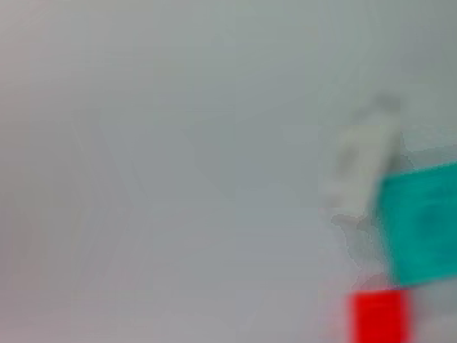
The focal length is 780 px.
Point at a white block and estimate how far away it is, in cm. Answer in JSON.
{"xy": [361, 161], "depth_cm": 23.3}
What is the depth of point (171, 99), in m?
0.24
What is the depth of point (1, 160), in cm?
23.9
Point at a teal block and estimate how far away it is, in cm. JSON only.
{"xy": [435, 221], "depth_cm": 23.2}
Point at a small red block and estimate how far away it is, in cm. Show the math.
Position in the image: (379, 321)
Edge pixels: (349, 320), (410, 320)
Size in the image = 410 - 349 = 61 px
Actual size: about 1.8 cm
Depth = focal length * actual size / size in the image = 780 * 1.8 / 61 = 23.0 cm
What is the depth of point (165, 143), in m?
0.24
